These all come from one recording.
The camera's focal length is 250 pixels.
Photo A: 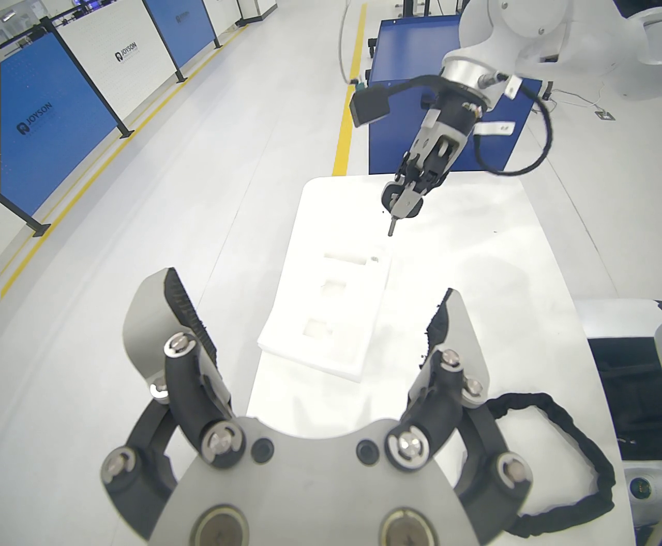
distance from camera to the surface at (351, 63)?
269.5 cm
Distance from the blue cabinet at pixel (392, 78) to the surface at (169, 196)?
187.3 cm
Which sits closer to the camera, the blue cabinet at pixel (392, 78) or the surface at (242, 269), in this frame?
the blue cabinet at pixel (392, 78)
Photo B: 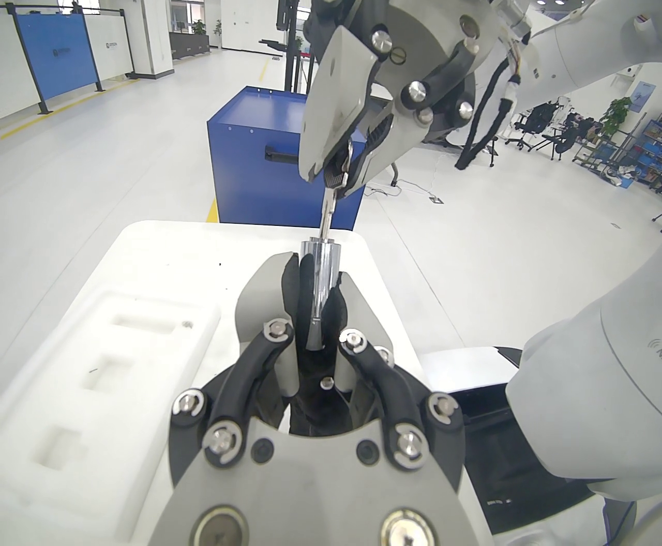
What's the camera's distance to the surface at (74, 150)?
210.7 cm
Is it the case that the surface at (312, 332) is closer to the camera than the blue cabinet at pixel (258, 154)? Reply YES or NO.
YES
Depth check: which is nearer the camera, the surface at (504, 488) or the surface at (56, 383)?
the surface at (56, 383)
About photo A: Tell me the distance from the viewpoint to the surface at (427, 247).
57.1 cm
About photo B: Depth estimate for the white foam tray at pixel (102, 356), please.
32.6 cm
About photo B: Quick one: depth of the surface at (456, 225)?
218.1 cm
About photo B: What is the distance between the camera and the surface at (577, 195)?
343.6 cm
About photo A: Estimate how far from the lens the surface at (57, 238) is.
190.7 cm
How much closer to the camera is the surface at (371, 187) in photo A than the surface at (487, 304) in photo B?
81.6 cm
